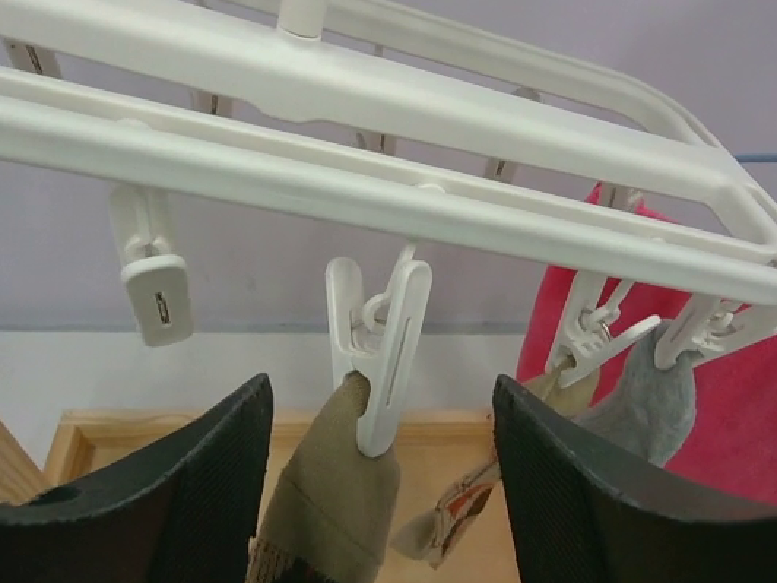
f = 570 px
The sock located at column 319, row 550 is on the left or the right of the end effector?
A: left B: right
A
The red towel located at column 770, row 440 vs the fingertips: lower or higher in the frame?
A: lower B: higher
A
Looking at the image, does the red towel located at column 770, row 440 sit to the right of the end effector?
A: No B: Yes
B
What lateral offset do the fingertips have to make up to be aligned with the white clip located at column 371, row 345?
0.1cm to the left
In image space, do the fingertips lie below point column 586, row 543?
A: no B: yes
A
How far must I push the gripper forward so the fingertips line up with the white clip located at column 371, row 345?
1.1cm
